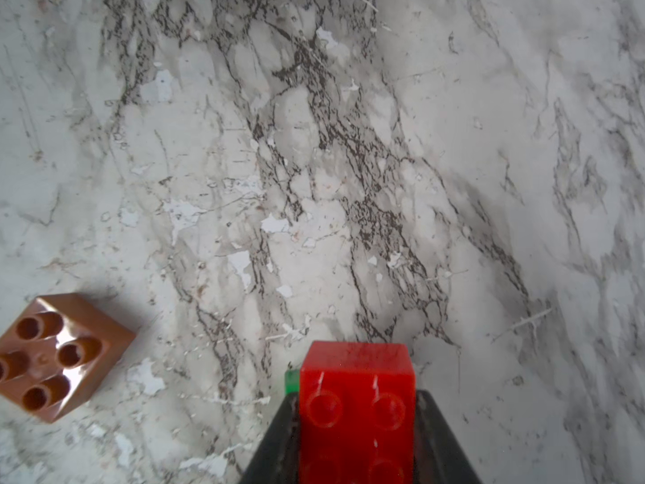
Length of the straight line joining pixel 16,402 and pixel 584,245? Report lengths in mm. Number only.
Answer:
284
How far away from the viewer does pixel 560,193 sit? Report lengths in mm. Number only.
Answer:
176
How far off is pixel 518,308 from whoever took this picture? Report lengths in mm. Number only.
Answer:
165
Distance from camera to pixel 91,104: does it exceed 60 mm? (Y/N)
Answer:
Y.
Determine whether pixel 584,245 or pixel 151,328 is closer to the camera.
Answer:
pixel 151,328
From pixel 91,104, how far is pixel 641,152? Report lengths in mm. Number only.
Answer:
330
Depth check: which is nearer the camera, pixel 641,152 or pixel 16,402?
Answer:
pixel 16,402
